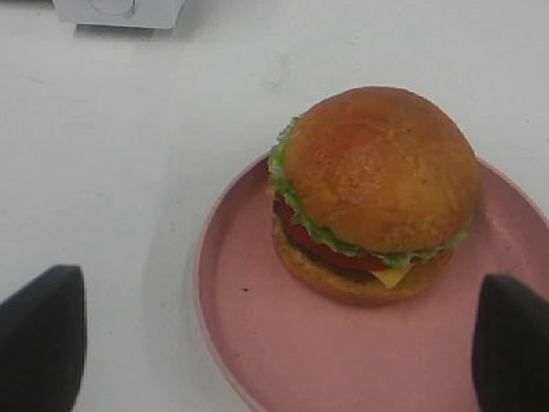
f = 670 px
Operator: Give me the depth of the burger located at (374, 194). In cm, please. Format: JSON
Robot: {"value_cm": 33.1}
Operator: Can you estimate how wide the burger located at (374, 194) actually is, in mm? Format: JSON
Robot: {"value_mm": 111}
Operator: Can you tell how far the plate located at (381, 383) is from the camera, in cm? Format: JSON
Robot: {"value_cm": 34.5}
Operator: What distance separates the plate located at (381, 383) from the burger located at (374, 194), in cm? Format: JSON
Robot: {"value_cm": 9.9}
